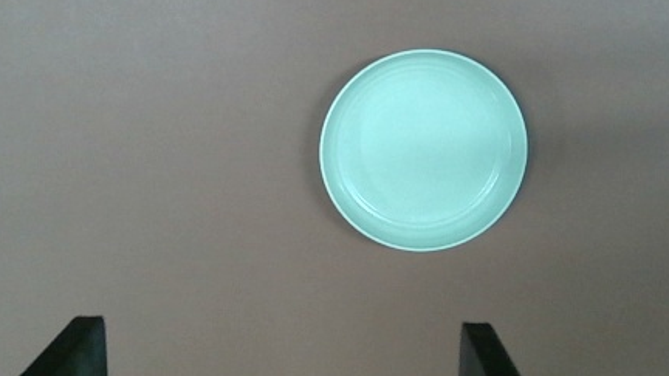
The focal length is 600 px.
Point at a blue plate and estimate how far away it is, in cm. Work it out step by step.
Location: (426, 133)
Opposite edges: (319, 150), (525, 150)
Apparent size = 525 - 319 = 206 px
Physical size ≈ 19.9 cm
Depth = focal length × physical size / apparent size = 600 × 19.9 / 206 = 58.0 cm
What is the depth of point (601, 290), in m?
0.620
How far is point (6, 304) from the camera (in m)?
0.638
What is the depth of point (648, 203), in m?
0.606
